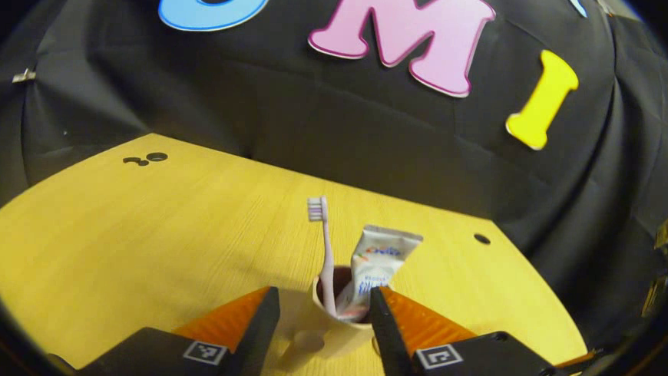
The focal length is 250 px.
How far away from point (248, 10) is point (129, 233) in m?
0.50

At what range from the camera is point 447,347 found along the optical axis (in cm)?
6.5

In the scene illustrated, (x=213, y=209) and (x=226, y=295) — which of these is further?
(x=213, y=209)

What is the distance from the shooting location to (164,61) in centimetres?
40.0

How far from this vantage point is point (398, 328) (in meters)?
0.09

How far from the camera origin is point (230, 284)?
25.0cm

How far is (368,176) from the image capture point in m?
0.59

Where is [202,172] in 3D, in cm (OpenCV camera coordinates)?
(-27.6, -3.6, 46.3)

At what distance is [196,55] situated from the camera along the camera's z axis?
405mm

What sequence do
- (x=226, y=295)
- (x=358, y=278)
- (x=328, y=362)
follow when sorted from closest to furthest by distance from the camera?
1. (x=358, y=278)
2. (x=328, y=362)
3. (x=226, y=295)

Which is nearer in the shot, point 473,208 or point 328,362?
point 328,362

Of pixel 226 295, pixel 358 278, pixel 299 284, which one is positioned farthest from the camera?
pixel 299 284

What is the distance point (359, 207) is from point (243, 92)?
1.253 feet

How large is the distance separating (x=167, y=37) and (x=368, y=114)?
1.692 ft

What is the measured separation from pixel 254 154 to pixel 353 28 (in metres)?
0.40

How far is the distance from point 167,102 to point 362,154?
1.683ft

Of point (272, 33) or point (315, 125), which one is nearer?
point (272, 33)

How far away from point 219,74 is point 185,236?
0.39 metres

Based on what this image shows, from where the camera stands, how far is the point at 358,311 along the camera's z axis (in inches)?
5.76

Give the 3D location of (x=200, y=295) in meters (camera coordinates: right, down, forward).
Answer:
(-0.146, 0.136, 0.219)

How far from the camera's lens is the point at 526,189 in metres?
0.58

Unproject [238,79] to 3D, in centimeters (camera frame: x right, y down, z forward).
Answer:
(-20.3, -26.2, 44.9)

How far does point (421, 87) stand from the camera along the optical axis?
0.45 meters
